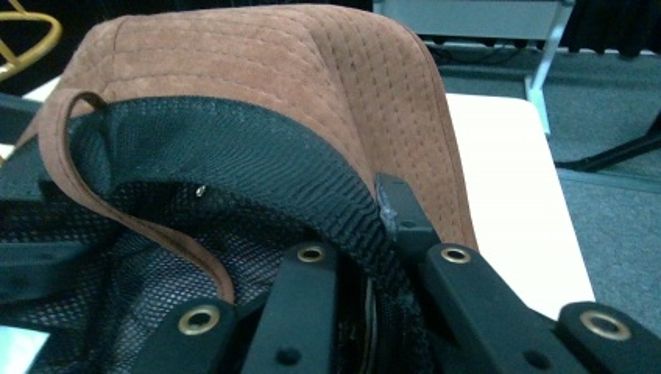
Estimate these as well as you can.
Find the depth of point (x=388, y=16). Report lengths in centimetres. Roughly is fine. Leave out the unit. 163
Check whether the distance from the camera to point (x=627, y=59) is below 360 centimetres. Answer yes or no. yes
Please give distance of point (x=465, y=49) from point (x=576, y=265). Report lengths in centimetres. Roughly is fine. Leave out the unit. 200
